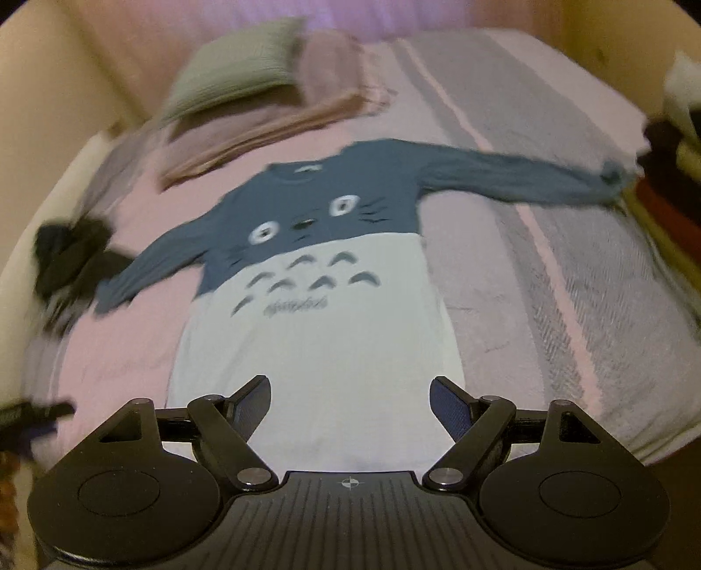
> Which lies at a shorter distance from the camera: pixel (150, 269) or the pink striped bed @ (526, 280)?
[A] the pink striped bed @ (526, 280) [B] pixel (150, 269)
A
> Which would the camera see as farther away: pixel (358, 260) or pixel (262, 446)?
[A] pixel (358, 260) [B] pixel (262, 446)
A
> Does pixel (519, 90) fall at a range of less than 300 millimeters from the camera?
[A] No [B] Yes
A
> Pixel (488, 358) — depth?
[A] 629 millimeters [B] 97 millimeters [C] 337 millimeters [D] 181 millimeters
C
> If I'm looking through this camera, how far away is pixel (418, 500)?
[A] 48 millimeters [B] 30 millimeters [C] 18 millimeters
A
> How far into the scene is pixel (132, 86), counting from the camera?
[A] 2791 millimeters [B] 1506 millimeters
B
